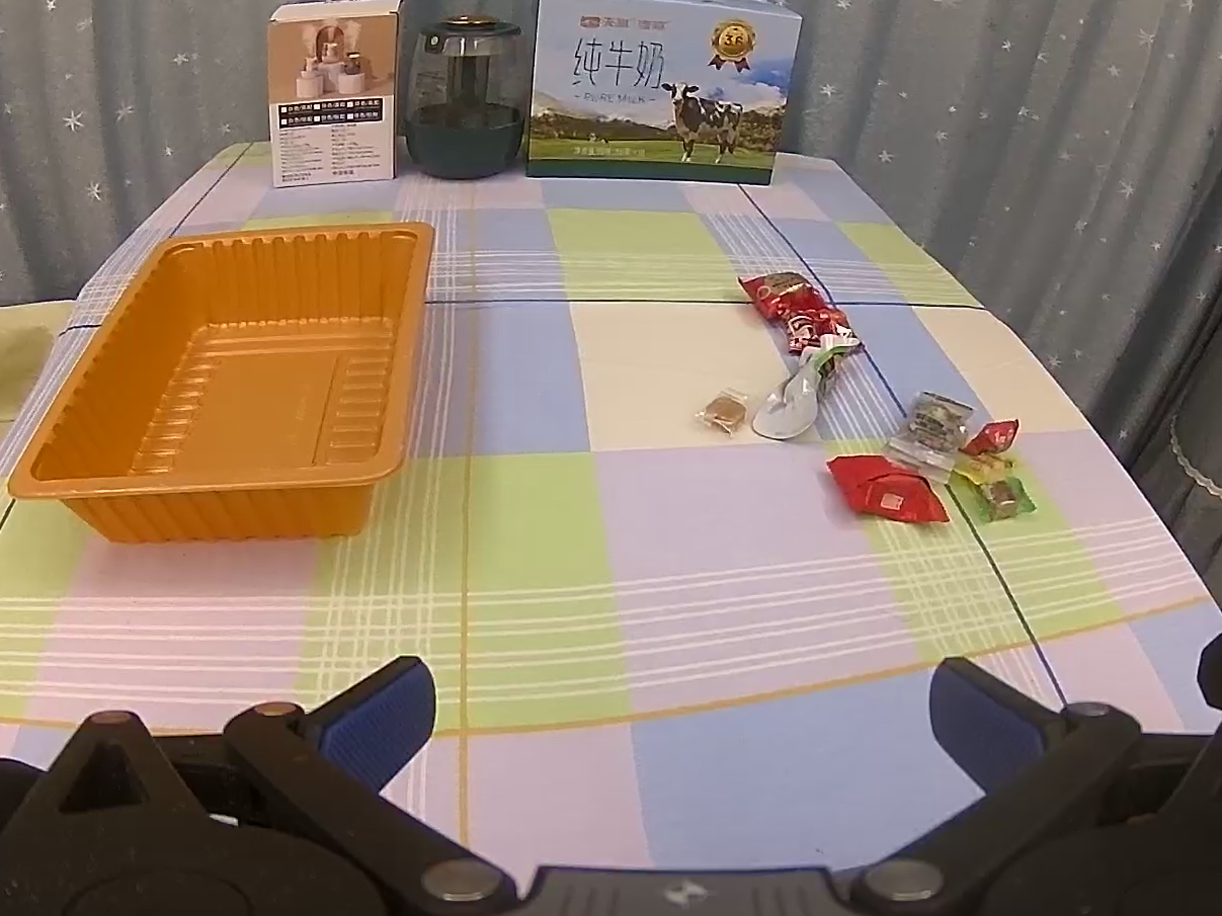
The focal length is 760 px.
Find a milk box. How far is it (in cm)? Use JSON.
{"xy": [664, 84], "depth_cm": 70.3}
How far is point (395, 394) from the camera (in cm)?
34.9
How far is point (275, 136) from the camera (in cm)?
62.8
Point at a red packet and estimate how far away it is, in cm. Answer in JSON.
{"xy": [887, 489], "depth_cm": 42.0}
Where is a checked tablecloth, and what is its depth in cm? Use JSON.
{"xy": [664, 550], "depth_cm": 38.8}
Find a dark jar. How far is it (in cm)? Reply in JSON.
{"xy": [464, 99], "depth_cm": 66.5}
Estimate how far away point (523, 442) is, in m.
0.43
